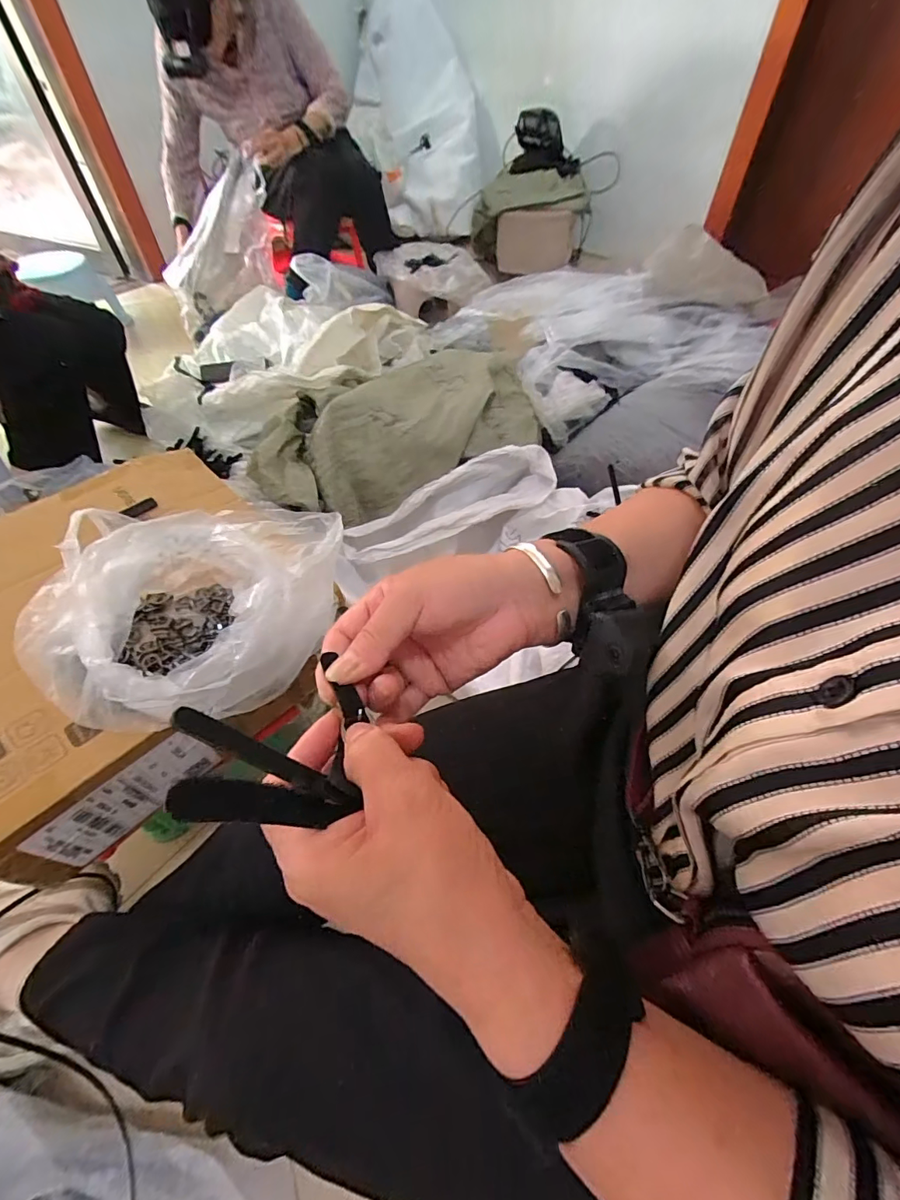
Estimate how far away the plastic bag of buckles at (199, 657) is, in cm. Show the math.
Edge pixels: (17, 620), (334, 620)
Actual span ≈ 30.3 cm
Span in the image = 334 − 17 = 317 px
Focal length ≈ 480 px
Depth = focal length × actual span / span in the image = 480 × 30.3 / 317 = 45.9 cm
